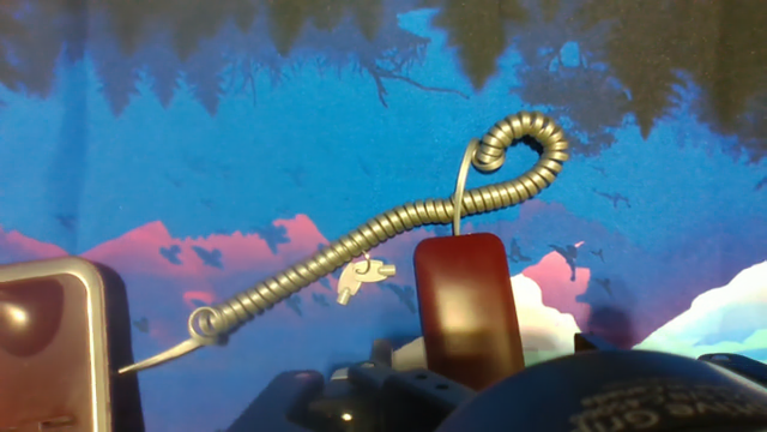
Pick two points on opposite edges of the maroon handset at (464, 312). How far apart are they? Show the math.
Actual span: about 4.7 cm
Opposite edges: (421, 319), (514, 305)
Apparent span = sqrt((514 - 421)^2 + (319 - 305)^2) = 94 px
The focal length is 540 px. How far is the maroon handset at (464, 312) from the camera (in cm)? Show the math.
Distance = focal length * actual span / apparent span = 540 * 4.7 / 94 = 27.0 cm
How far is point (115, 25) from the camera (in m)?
0.289
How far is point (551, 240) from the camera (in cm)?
30.5
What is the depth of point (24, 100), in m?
0.285
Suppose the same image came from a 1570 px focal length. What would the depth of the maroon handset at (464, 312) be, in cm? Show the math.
Distance = focal length * actual span / apparent span = 1570 * 4.7 / 94 = 78.5 cm
